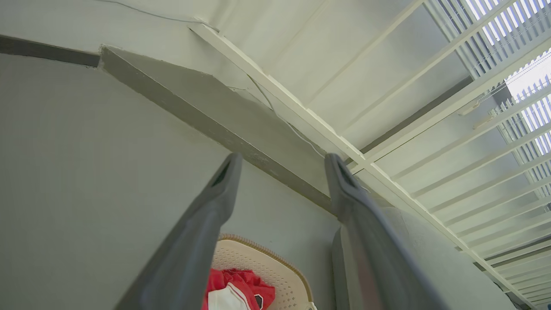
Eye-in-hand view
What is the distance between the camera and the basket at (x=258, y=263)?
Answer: Around 46.5 cm
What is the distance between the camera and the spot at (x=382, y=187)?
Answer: Around 123.1 cm
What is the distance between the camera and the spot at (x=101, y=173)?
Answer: Around 44.4 cm
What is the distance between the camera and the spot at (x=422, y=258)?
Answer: Around 50.9 cm
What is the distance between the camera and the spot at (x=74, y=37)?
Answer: Around 49.2 cm
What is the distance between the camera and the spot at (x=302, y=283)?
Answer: Around 45.9 cm
